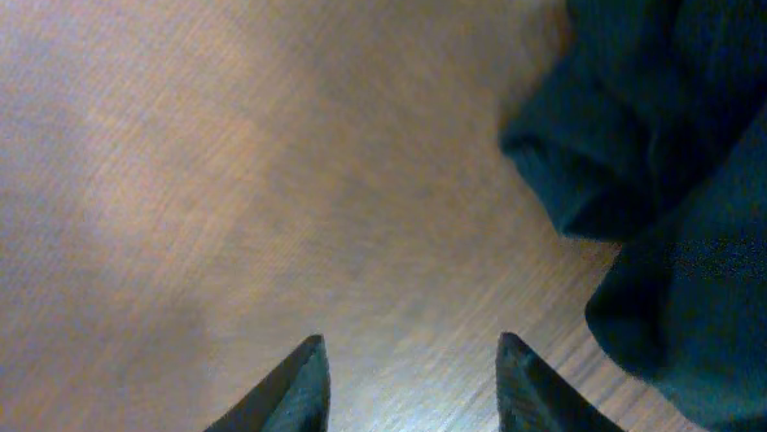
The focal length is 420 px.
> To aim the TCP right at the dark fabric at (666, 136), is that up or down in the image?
Up
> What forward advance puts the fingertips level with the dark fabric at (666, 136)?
2.2 inches
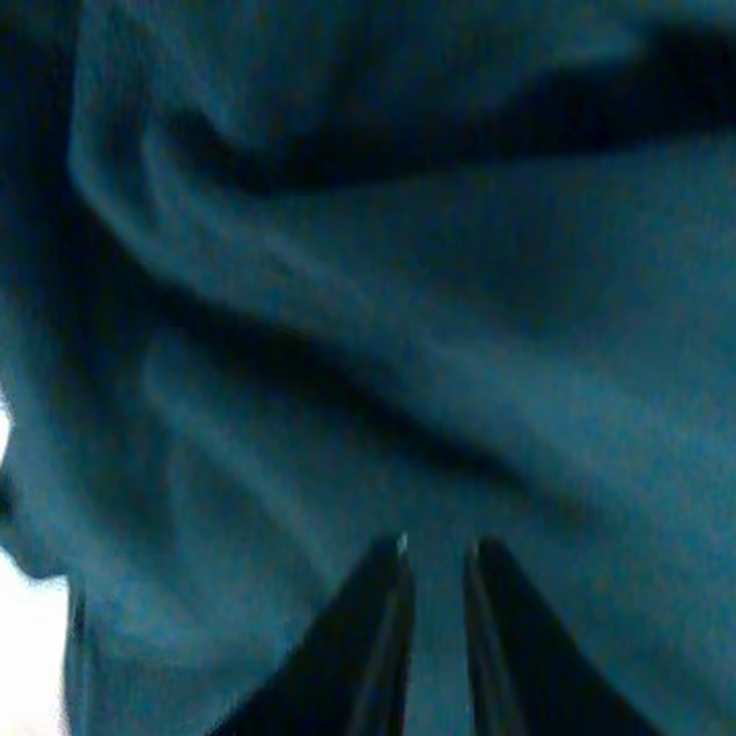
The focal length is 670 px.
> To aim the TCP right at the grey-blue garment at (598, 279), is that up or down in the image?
Up
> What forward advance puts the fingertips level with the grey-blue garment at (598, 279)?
2.0 inches
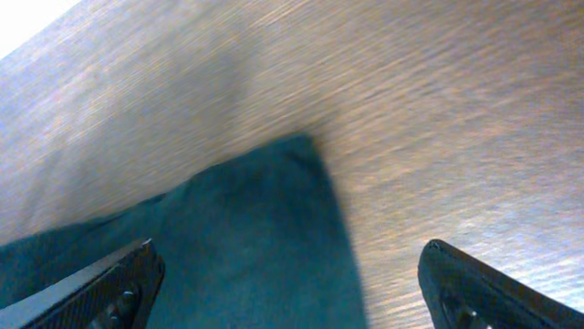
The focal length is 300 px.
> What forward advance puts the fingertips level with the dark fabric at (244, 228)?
3.5 inches
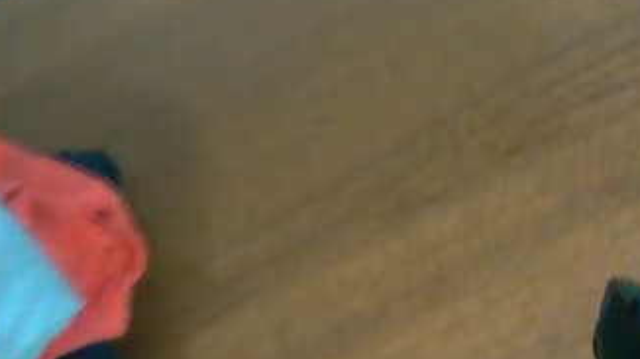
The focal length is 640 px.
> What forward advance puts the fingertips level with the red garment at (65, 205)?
8.1 inches
